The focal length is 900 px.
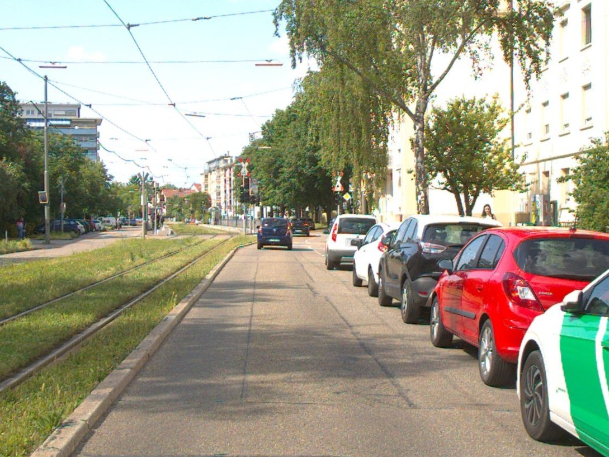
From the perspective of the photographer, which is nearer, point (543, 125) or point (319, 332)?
point (319, 332)

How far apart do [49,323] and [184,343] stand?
2527mm

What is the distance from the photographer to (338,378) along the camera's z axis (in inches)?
341

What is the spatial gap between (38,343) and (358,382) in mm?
4022

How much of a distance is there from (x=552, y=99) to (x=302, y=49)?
73.2 ft

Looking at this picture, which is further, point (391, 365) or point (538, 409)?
point (391, 365)

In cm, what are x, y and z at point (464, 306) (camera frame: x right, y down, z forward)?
(174, 81, 987)

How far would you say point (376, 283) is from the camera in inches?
714

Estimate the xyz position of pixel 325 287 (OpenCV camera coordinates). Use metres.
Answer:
(0.47, 1.25, 20.29)

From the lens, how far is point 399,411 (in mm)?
7317

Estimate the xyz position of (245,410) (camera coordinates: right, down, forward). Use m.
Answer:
(-0.46, 1.35, 7.02)

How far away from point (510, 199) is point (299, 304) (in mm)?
35932

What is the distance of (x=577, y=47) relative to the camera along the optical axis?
130 ft

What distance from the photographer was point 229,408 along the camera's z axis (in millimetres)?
7137

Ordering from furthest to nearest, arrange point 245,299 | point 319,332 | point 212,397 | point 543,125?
point 543,125, point 245,299, point 319,332, point 212,397

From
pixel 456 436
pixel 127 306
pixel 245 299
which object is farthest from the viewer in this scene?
pixel 245 299

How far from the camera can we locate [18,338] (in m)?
11.0

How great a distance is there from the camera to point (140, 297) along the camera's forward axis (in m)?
17.5

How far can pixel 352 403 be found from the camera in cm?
758

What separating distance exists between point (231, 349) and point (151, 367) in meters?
1.64

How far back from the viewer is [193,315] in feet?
46.1

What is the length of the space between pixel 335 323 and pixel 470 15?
12.5 m
